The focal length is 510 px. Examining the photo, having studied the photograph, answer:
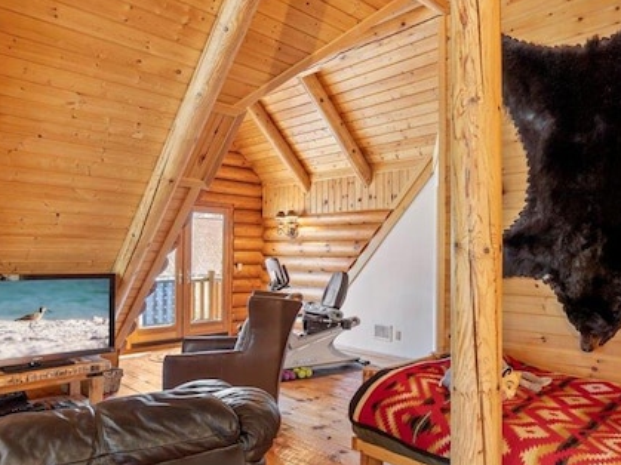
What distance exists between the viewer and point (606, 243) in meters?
2.97

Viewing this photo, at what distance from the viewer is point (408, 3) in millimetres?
4218

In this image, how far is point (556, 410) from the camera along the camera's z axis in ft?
7.57

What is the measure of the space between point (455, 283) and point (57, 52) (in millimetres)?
2560

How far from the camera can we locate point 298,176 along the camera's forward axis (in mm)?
7233

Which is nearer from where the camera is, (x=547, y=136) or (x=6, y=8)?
(x=6, y=8)

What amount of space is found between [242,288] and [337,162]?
269 centimetres

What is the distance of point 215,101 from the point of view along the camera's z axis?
3.73 metres

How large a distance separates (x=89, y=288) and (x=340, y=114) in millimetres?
3381

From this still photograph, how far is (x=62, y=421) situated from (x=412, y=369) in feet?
6.74

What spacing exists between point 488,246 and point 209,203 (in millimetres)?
6313

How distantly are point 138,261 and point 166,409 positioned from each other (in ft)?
10.6

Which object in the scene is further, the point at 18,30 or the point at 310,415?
the point at 310,415

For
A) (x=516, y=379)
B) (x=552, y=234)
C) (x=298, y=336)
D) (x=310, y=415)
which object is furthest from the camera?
(x=298, y=336)

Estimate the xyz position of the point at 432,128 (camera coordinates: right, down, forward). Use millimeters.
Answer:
(1321, -1123, 5388)

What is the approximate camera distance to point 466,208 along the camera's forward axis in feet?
6.09

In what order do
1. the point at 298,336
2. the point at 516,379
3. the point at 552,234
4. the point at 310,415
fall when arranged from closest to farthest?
the point at 516,379 → the point at 552,234 → the point at 310,415 → the point at 298,336

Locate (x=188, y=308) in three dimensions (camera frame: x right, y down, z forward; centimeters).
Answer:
(-172, 111, 752)

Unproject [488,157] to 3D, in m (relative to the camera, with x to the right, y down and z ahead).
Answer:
(0.66, -0.28, 1.83)

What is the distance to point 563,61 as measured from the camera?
10.8 feet

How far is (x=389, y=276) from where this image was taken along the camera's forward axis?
5.78m

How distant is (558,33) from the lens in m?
3.38

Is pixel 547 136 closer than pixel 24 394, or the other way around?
pixel 547 136
